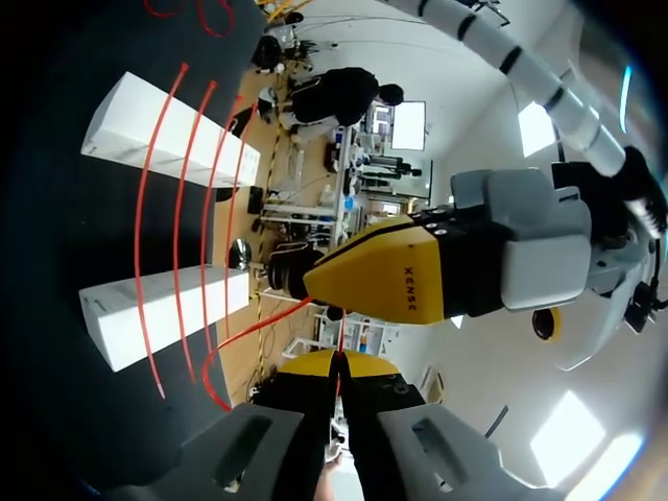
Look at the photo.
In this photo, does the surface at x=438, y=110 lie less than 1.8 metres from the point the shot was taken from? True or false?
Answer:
False.
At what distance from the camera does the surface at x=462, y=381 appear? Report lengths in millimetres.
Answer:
2354 millimetres.
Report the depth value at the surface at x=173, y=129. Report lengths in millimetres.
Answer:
156 millimetres.
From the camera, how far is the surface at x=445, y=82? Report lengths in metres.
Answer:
2.061 metres.
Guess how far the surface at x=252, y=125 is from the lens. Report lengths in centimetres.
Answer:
149.9 centimetres.
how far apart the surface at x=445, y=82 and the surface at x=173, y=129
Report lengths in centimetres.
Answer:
335.5 centimetres.
